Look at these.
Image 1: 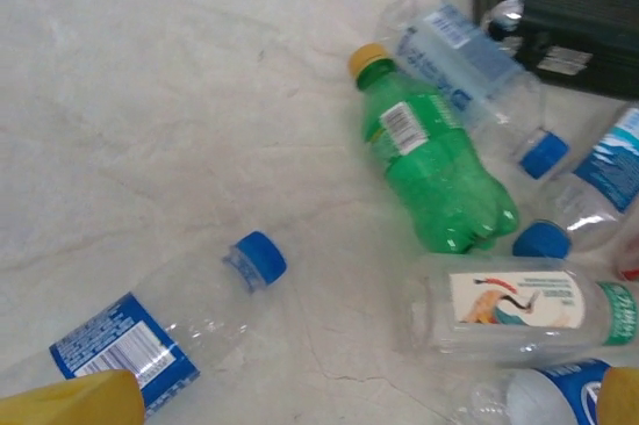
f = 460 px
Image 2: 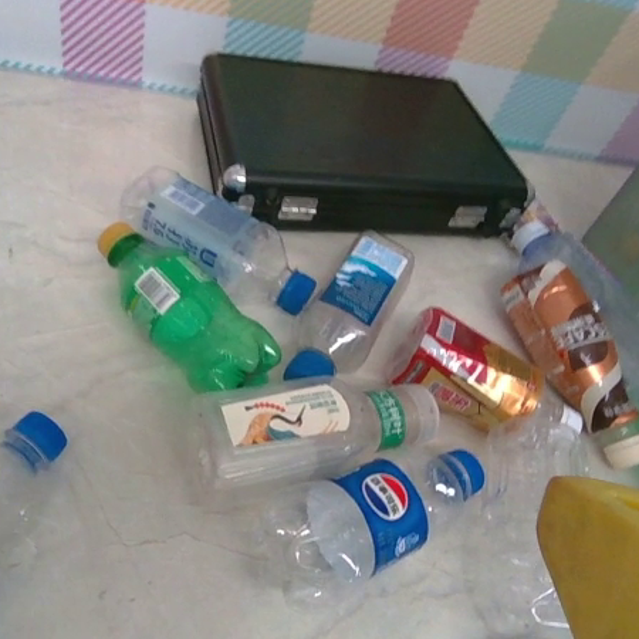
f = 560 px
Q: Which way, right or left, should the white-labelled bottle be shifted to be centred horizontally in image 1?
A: Left.
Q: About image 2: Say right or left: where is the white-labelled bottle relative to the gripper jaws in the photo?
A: Left.
